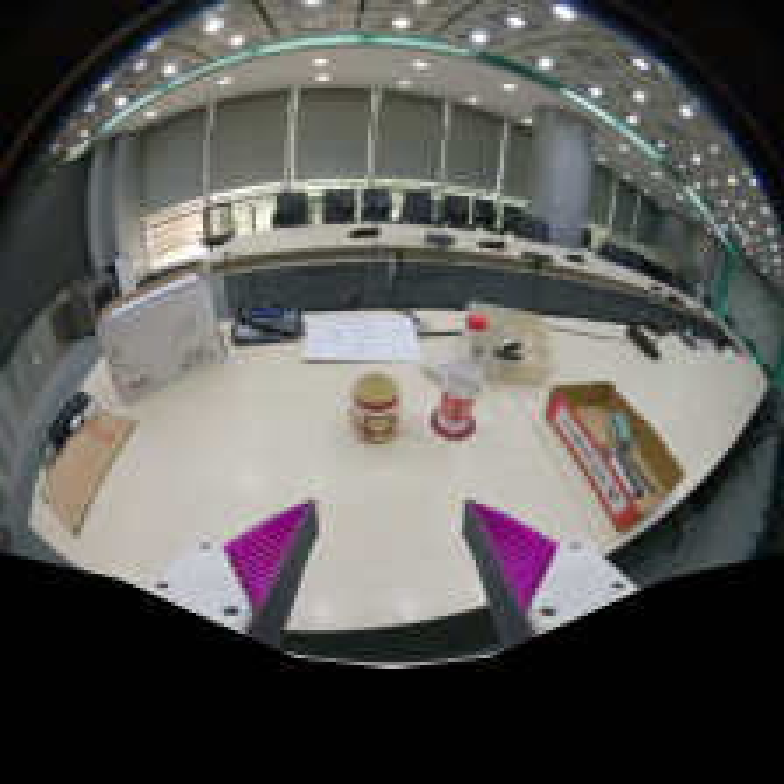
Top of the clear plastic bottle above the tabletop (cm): 21.9
